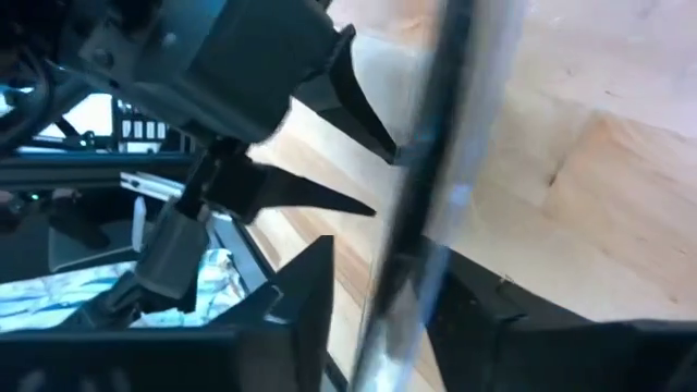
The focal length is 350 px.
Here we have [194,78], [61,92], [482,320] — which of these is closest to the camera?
[482,320]

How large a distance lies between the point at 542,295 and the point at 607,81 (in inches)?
3.58

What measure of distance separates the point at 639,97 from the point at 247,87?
5.30 inches

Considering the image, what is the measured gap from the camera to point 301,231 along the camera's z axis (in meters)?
0.330

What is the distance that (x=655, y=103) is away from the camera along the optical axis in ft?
0.396

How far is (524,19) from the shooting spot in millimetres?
153

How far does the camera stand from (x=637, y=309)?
13.0 centimetres

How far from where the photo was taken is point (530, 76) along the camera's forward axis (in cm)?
15.2

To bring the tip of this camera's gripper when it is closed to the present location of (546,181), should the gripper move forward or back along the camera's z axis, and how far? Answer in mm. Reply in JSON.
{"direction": "forward", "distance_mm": 42}

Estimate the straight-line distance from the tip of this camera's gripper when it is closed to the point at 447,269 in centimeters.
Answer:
2.6

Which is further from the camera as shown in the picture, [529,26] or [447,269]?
[529,26]

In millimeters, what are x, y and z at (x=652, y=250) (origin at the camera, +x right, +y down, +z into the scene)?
(108, 19, 125)

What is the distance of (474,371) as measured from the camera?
74 millimetres

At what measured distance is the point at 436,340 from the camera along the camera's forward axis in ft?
0.314

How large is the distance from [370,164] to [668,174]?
155 millimetres

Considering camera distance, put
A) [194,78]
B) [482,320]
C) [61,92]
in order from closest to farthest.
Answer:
1. [482,320]
2. [194,78]
3. [61,92]

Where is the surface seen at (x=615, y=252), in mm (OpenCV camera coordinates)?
(101, 21, 134)

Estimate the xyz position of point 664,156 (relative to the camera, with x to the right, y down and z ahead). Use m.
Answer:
(0.108, -0.014, 0.120)

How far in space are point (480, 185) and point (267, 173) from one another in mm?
103

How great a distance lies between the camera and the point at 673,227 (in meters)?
0.120

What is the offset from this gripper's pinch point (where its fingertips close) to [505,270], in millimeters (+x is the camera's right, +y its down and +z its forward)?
(65, 17, 61)

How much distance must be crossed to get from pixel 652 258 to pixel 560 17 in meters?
0.097

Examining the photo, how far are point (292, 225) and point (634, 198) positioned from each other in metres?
0.268

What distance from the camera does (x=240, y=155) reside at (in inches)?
5.96

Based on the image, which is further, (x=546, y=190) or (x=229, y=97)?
(x=546, y=190)

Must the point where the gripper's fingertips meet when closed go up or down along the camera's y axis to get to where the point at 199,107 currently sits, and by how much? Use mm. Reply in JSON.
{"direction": "up", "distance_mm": 47}

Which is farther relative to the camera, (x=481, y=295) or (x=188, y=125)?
(x=188, y=125)
